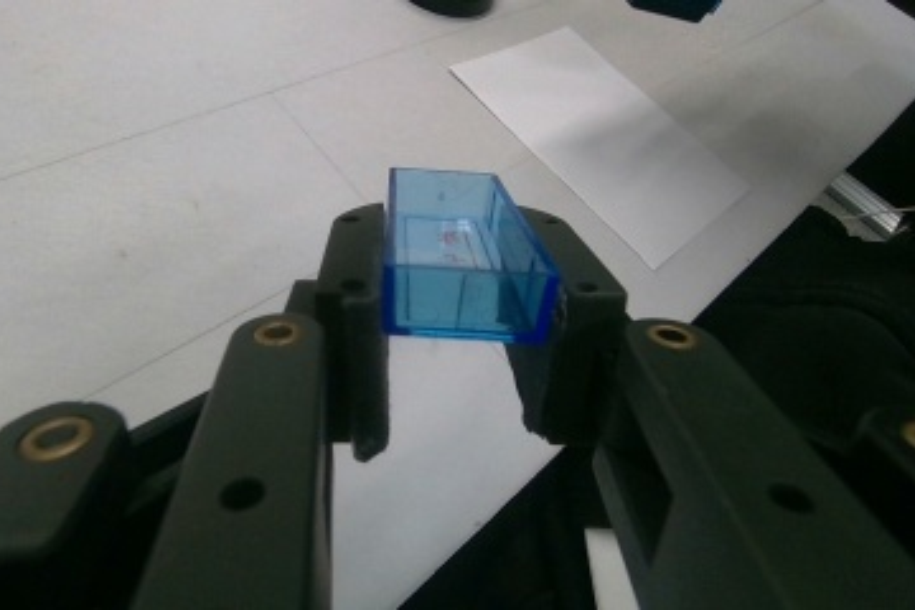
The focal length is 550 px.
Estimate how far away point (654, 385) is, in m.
0.070
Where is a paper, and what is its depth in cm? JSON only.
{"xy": [634, 163], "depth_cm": 29.4}
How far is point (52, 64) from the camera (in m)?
0.231
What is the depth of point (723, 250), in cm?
27.8
